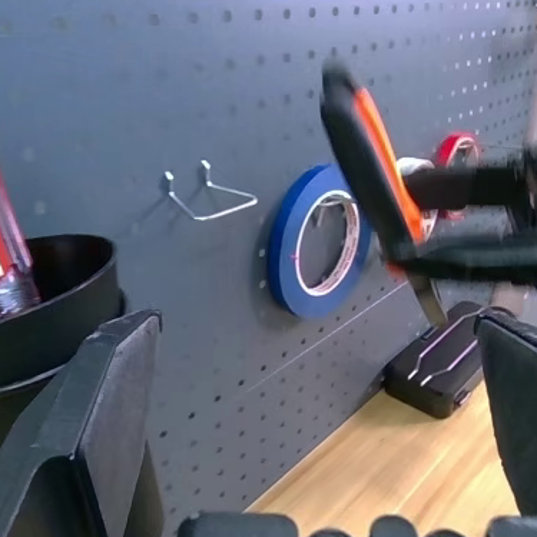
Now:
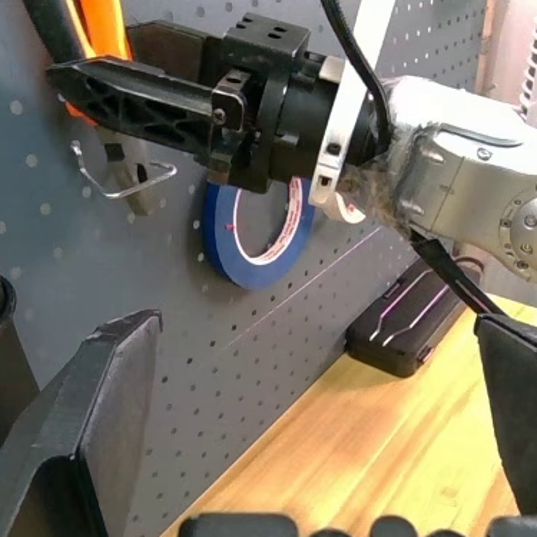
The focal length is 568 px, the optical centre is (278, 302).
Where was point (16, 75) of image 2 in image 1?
[128, 104]
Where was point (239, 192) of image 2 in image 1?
[304, 225]
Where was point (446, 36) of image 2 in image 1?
[499, 92]
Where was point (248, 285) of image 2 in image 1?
[303, 314]
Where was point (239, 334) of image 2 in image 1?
[288, 361]
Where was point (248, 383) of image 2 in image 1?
[291, 410]
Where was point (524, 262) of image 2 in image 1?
moved
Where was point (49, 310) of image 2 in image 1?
hidden
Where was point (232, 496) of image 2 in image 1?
hidden
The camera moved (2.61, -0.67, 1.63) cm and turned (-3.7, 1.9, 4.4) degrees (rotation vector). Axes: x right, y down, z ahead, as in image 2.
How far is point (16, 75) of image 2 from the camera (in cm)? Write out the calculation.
Match in image 1: (128, 104)
Lens distortion: small
Corrected for the turn = (128, 104) rotated by (3.7, -1.9, -4.4) degrees = (87, 73)
Parallax in x = 87 - 16 = 71 px
Pixels from centre = 87 - 278 = -191 px
Depth = (focal length · move right - pixels from centre · move ahead) / parallax = (568 · 2.61 - (-191) · 1.63) / 71 = (1482.48 - (-311.33)) / 71 = 1793.81 / 71 = 25.3 cm
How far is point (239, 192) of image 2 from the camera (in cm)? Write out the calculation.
Match in image 1: (304, 225)
Lens distortion: small
Corrected for the turn = (304, 225) rotated by (3.7, -1.9, -4.4) degrees = (278, 186)
Parallax in x = 278 - 239 = 39 px
Pixels from centre = 278 - 278 = 0 px
Depth = (focal length · move right - pixels from centre · move ahead) / parallax = (568 · 2.61 - 0 · 1.63) / 39 = (1482.48 - 0) / 39 = 1482.48 / 39 = 38.0 cm
